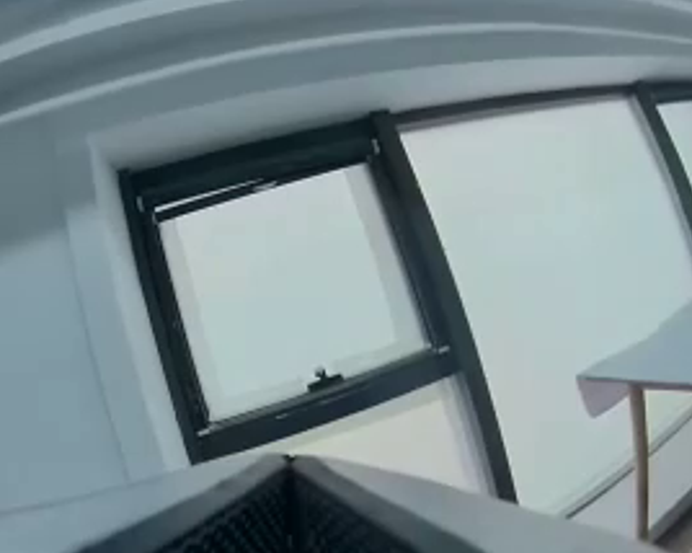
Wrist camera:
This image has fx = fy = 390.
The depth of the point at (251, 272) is 1255 millimeters.
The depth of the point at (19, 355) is 736 millimeters.
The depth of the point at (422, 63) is 1149 millimeters.
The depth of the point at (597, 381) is 1067 millimeters.
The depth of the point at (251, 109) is 1059 millimeters.
